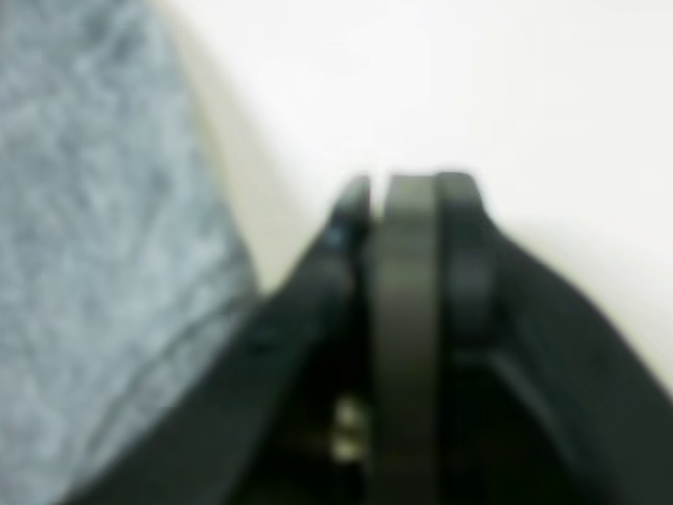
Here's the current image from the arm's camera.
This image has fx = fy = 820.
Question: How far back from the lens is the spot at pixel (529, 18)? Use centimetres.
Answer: Estimated at 13.4 centimetres.

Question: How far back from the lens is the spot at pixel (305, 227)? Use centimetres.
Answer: The spot at pixel (305, 227) sits about 13.2 centimetres away.

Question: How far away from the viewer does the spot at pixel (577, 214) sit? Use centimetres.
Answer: 12.6 centimetres, roughly.

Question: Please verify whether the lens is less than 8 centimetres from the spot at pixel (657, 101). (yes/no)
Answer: no

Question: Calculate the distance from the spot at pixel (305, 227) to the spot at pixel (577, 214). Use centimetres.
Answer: Just about 4.3 centimetres.

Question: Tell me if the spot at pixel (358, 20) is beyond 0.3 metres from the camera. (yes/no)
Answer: no

